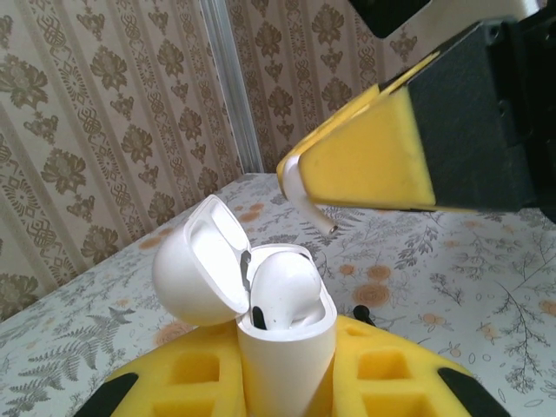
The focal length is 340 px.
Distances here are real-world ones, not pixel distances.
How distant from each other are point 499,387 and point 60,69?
667 mm

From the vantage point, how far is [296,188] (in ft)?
0.389

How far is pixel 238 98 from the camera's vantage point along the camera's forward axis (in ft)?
2.696

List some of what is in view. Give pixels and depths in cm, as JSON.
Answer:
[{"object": "charging case", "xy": [287, 366], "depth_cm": 6.4}, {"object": "seated earbud", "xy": [281, 283], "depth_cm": 6.9}]

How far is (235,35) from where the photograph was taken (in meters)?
0.767

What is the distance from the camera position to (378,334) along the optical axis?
0.078 meters

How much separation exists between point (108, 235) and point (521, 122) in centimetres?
62.4

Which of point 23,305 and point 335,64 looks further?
point 335,64

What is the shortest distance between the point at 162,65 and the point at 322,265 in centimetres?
51.4

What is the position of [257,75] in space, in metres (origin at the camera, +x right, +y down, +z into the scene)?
(-0.055, -0.312, 0.786)

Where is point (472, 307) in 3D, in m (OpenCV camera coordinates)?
(0.185, 0.096, 0.325)

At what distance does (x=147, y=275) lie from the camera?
0.501 meters

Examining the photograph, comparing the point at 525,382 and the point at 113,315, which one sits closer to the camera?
the point at 525,382

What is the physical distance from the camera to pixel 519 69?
11.0 cm

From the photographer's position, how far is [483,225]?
44.7 centimetres

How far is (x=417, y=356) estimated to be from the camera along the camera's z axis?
2.71 inches

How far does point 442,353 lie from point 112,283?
0.443 meters

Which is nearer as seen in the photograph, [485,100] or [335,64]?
[485,100]
